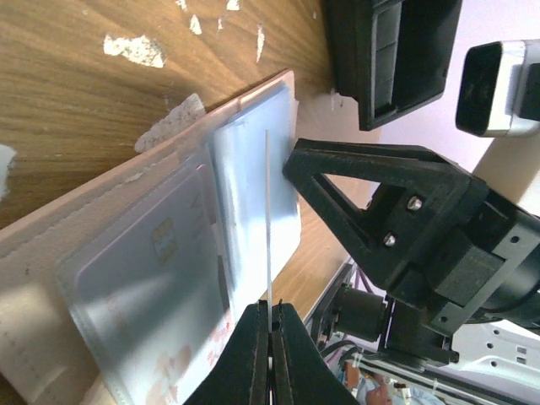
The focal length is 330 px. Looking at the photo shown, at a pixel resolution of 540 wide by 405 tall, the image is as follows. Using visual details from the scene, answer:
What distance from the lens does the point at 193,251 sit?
11.1cm

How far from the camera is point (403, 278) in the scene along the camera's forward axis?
0.506 ft

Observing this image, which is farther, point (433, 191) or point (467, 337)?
point (467, 337)

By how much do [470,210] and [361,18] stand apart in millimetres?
116

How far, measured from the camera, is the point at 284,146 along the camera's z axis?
0.169 metres

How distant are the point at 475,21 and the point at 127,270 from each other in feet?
2.388

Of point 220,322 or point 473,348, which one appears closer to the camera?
point 220,322

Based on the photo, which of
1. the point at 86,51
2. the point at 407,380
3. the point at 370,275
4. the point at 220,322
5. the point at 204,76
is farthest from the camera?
the point at 407,380

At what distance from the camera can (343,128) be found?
0.320 m

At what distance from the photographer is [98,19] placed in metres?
0.071

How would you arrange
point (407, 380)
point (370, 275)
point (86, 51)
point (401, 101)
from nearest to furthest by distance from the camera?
1. point (86, 51)
2. point (370, 275)
3. point (401, 101)
4. point (407, 380)

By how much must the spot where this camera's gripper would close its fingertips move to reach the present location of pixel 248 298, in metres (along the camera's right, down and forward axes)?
(-0.011, 0.011, 0.066)

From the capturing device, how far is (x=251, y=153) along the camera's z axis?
0.140 metres

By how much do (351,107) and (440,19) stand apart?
0.102 metres

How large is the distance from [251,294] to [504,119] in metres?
0.141

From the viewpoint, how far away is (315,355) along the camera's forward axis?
64mm

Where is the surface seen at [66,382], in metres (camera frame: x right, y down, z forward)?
(-0.048, 0.042, 0.078)

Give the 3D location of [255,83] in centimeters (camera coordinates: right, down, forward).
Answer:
(-0.6, -5.3, 14.2)

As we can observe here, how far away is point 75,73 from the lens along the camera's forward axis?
0.069 m

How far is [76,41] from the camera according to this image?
0.068 m

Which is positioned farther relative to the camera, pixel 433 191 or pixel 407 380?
pixel 407 380

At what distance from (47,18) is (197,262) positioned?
0.077 meters

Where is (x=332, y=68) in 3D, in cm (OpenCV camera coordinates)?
(4.7, -10.2, 24.4)

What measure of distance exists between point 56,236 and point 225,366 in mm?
45

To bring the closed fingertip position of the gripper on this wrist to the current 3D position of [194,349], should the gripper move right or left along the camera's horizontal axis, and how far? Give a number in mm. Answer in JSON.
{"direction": "left", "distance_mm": 27}

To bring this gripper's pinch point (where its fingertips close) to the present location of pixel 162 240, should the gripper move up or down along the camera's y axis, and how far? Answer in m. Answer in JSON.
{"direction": "up", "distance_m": 0.024}

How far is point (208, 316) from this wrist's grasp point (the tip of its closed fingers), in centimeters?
3.9
